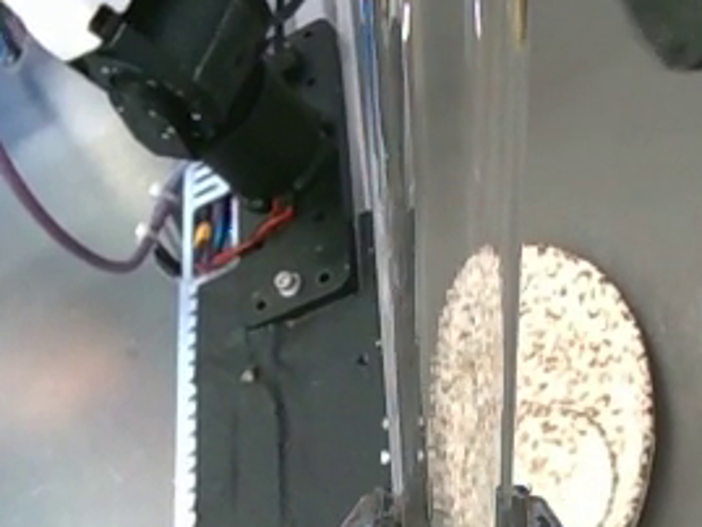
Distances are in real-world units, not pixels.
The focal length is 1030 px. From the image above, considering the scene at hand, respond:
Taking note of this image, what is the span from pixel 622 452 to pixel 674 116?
0.167 metres

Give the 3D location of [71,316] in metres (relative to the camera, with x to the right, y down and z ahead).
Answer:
(-0.169, 0.035, 0.652)

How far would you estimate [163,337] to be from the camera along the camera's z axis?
0.593 meters

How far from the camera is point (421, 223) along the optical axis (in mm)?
96

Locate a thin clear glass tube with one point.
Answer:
[455,191]

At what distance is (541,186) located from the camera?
1.619 feet

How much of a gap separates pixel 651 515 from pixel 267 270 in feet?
0.849

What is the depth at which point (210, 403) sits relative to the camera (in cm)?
54.5

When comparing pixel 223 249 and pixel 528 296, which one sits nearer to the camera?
pixel 528 296

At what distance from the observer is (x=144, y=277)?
62.9 centimetres

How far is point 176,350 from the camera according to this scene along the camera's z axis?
1.909 feet

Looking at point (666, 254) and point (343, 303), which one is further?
point (343, 303)

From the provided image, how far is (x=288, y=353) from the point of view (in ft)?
1.744

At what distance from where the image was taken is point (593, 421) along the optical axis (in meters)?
0.409

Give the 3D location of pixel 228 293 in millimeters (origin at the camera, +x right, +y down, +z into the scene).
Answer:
(-66, 18, 578)

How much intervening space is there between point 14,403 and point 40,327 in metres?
0.051

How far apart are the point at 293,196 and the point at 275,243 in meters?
0.028
